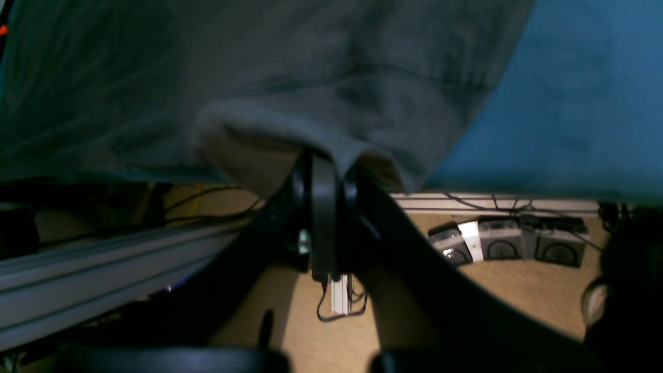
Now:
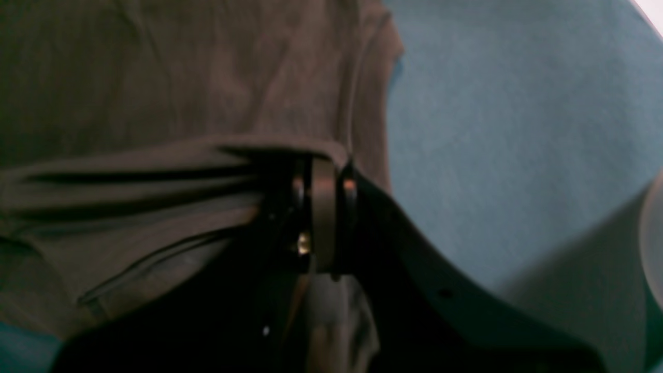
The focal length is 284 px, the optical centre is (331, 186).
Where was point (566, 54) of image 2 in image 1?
out of view
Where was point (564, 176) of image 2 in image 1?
out of view
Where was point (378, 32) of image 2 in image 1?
out of view
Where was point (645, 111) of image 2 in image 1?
out of view
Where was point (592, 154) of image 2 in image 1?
out of view
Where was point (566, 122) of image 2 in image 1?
out of view
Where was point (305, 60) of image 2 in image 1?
out of view
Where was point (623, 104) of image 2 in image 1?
out of view
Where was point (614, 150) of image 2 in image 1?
out of view
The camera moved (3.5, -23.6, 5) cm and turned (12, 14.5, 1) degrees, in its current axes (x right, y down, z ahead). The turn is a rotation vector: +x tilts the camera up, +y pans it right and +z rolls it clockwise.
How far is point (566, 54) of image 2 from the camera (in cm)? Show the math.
Match in image 1: out of view, so can't triangulate
Estimated depth ≈ 15.2 cm
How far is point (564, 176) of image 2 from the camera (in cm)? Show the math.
Match in image 1: out of view, so can't triangulate
Estimated depth ≈ 14.4 cm
